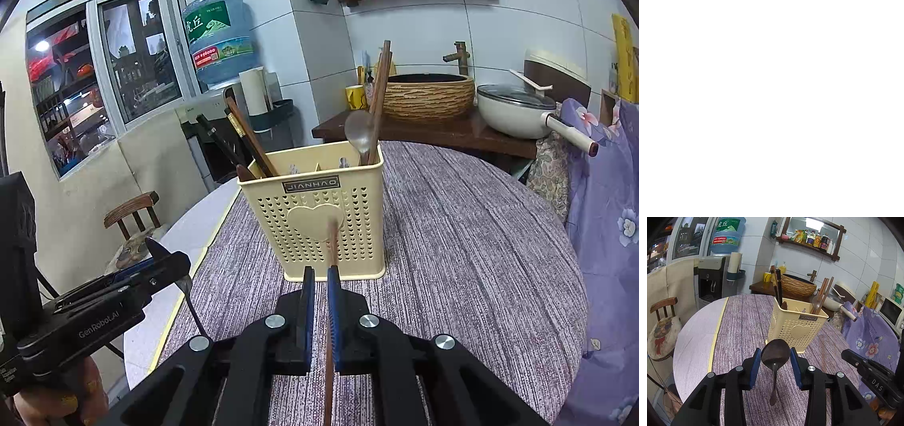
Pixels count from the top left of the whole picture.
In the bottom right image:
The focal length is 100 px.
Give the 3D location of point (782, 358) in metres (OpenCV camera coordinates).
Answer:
(0.008, 0.040, 0.114)

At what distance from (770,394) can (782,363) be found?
138 millimetres

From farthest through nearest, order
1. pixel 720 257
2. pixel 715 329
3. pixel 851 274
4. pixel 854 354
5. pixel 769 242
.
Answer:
1. pixel 851 274
2. pixel 769 242
3. pixel 720 257
4. pixel 715 329
5. pixel 854 354

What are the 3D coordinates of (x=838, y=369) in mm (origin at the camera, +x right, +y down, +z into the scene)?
(234, 166, 285)

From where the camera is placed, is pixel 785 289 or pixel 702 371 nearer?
pixel 702 371

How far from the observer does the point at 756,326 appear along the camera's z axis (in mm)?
374

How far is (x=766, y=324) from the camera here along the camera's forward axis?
0.399 meters

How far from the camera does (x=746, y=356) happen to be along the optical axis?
0.853ft

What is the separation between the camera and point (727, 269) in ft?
2.008

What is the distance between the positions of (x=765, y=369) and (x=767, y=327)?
18.2 cm

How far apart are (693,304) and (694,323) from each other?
677 millimetres

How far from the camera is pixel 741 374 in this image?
0.237 ft

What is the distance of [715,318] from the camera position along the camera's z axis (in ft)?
1.138

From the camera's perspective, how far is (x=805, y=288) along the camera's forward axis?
0.754m

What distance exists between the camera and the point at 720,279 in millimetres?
612

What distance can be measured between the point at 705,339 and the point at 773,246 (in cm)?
116.6
